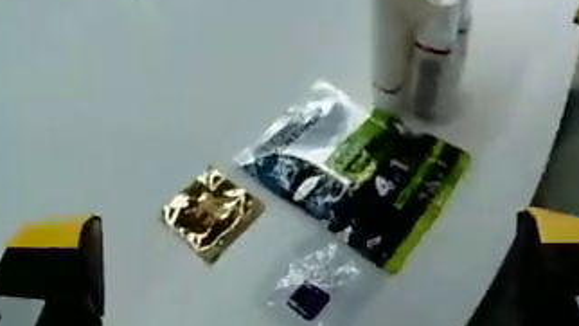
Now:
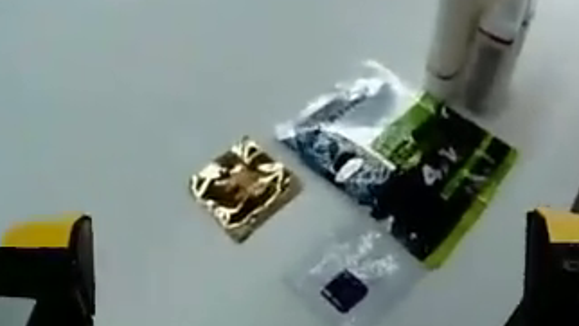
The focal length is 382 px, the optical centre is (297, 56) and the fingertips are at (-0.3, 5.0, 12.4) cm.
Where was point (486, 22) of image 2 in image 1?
[422, 36]
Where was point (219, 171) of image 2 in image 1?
[187, 201]
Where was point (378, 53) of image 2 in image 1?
[329, 72]
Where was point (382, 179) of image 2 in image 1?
[337, 194]
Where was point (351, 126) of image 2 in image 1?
[306, 148]
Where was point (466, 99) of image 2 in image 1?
[415, 110]
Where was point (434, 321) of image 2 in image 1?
[395, 324]
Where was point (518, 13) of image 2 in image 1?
[451, 23]
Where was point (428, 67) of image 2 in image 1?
[374, 84]
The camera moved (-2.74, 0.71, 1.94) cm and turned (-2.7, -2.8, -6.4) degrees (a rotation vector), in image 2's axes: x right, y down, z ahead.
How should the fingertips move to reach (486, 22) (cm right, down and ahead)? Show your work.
Match in image 1: (422, 36)
Lens distortion: too large to triangulate
Depth ≈ 24.0 cm
Right of the camera ≈ 13.0 cm
Down from the camera ≈ -2.3 cm
From the fingertips = (right, down, depth) - fingertips = (13.0, -2.3, 24.0) - (-0.3, 5.0, 12.4) = (13.3, -7.3, 11.6) cm
Is that point where the fingertips would close? no
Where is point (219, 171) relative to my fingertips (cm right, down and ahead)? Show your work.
Match in image 1: (187, 201)
Lens distortion: too large to triangulate
Depth ≈ 27.1 cm
Right of the camera ≈ -5.8 cm
Down from the camera ≈ 8.6 cm
From the fingertips = (right, down, depth) - fingertips = (-5.8, 8.6, 27.1) - (-0.3, 5.0, 12.4) = (-5.5, 3.6, 14.7) cm
Is that point where the fingertips would close? no
